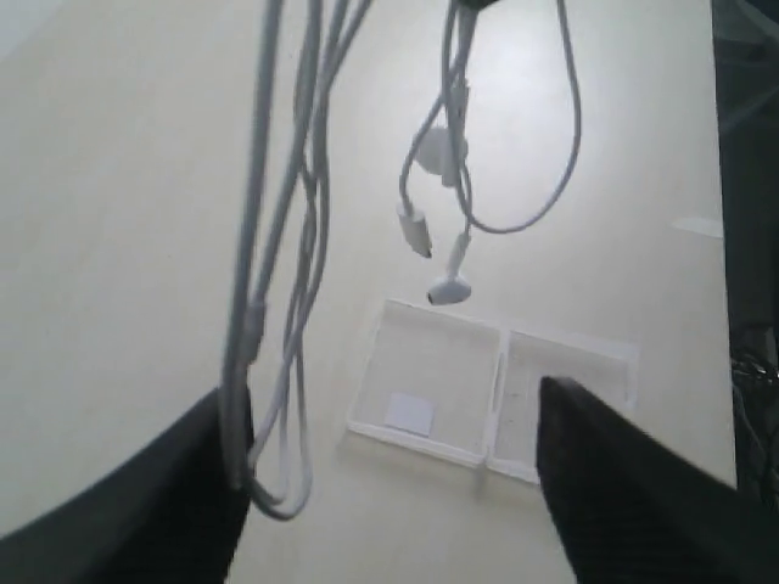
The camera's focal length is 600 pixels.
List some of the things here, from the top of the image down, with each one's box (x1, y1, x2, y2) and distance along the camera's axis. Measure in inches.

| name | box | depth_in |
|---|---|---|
| clear plastic tray | [347, 301, 500, 467] | 17.0 |
| clear plastic tray | [487, 332, 635, 483] | 17.3 |

